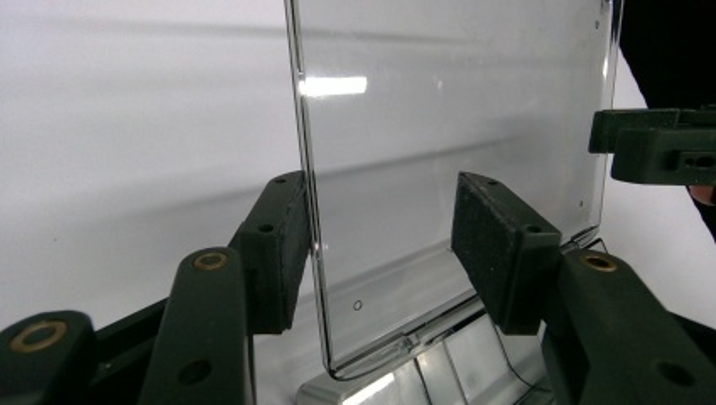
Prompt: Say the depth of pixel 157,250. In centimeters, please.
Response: 13.6

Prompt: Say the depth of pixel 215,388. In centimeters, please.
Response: 4.5

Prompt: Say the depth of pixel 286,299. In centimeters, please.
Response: 8.0

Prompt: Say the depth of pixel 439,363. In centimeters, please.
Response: 18.1

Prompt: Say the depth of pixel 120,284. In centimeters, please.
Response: 12.7

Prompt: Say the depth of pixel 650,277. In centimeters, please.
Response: 31.8

